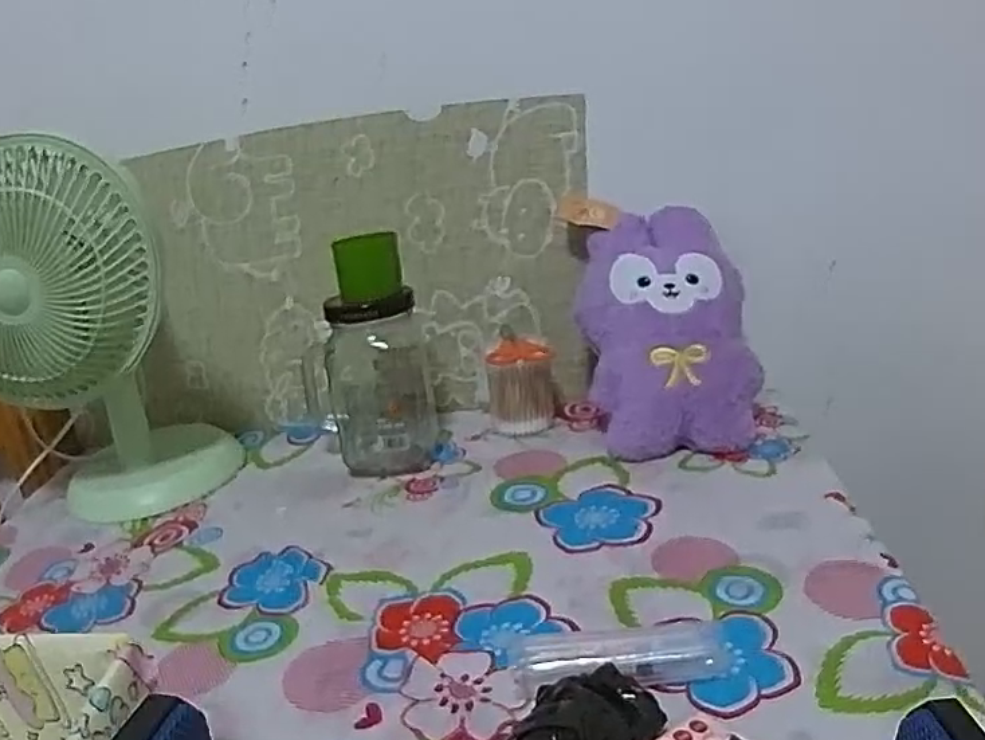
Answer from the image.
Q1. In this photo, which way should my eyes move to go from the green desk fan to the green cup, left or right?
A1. right

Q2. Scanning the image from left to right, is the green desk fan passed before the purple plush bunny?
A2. yes

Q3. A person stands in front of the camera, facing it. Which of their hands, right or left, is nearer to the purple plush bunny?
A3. left

